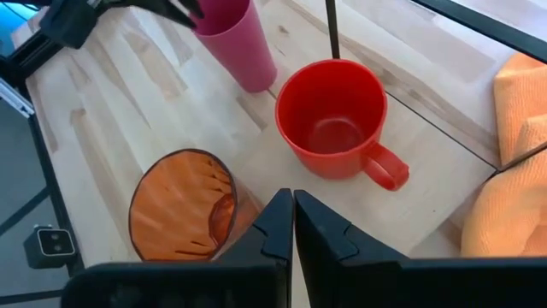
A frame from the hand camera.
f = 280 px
[request] If the camera image were accidentally flipped horizontally twice, which side of the gripper would the magenta cup be on, right or left?
A. right
B. left
[reply] B
[request] If someone pokes the left side of the magenta cup from the camera's perspective, does it slide farther or closer with respect to the red mug?
A. farther
B. closer
[reply] B
[request] Which edge of the red mug, right or left as the camera sees it, should a person grab to hold it at the end nearest the gripper?
A. left
B. right
[reply] A
